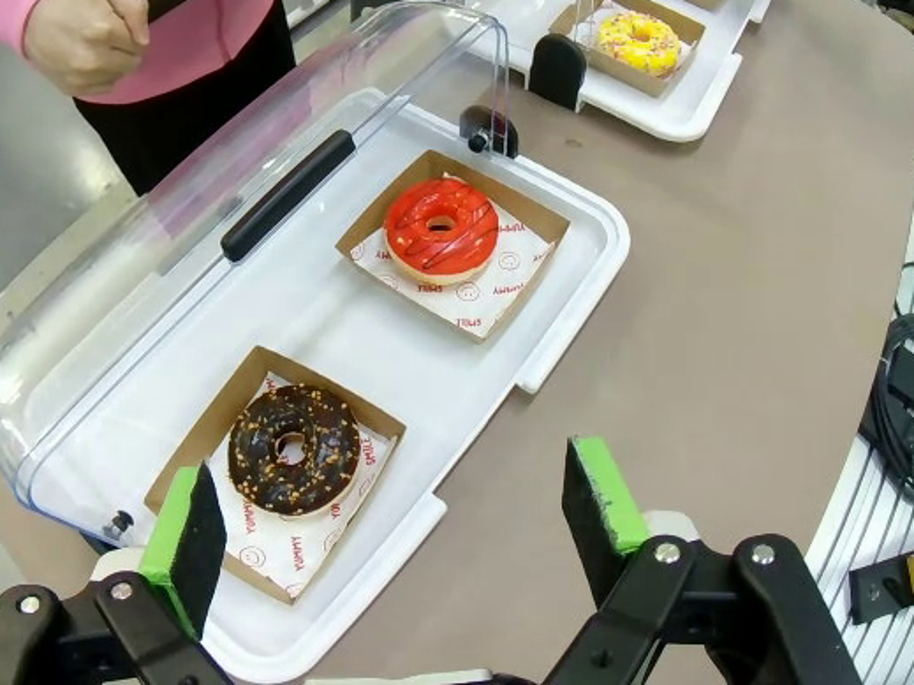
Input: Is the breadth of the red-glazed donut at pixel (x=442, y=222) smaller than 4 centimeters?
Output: No
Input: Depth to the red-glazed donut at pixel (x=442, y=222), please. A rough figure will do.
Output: Approximately 51 centimeters.
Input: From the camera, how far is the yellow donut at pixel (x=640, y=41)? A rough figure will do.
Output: Close to 61 centimeters.
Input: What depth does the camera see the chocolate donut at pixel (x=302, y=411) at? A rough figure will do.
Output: Looks like 42 centimeters.
